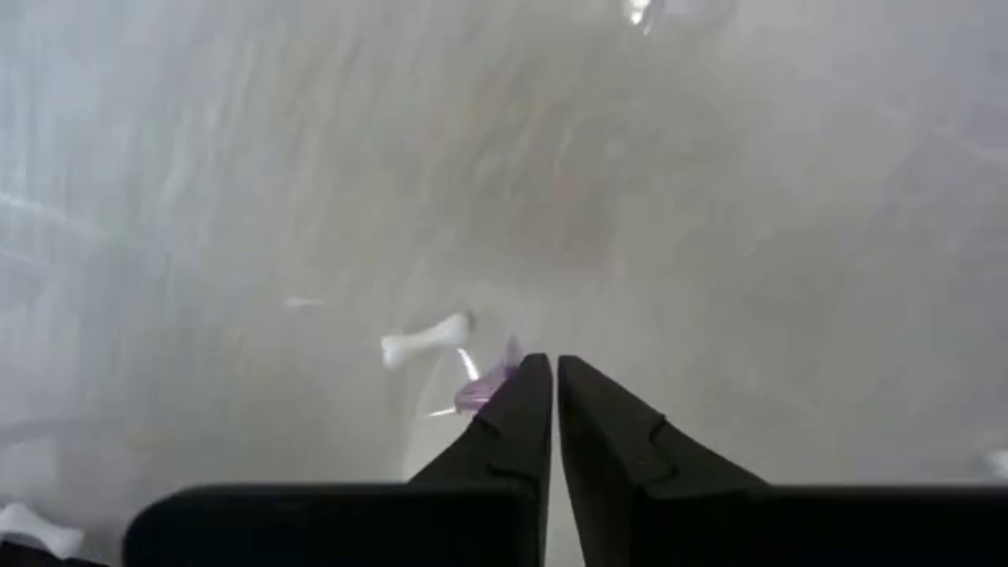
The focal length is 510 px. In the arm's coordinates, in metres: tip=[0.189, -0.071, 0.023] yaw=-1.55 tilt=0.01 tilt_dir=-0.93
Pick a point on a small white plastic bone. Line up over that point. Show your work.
Small white plastic bone: pixel (446, 336)
Where the gripper would land: (545, 321)
Offset right in the picture ≈ -0.027 m
Offset up in the picture ≈ -0.004 m
Picture right, in the arm's axes = (cos(yaw), sin(yaw)) = (cos(-1.55), sin(-1.55)) = (0.021, -1.000)
Picture up, in the arm's axes = (-sin(yaw), cos(yaw)) = (1.000, 0.021)
Move = offset right * picture right + offset up * picture up = -0.027 * (0.021, -1.000) + (-0.004) * (1.000, 0.021) = (-0.005, 0.027) m
New position = tip + move = (0.189, -0.071) + (-0.005, 0.027) = (0.184, -0.044) m
Length of the move = sqrt((-0.005)^2 + 0.027^2) = 0.027 m
Lined up to begin with (within 0.02 m)? 0.027 >= 0.02, so no
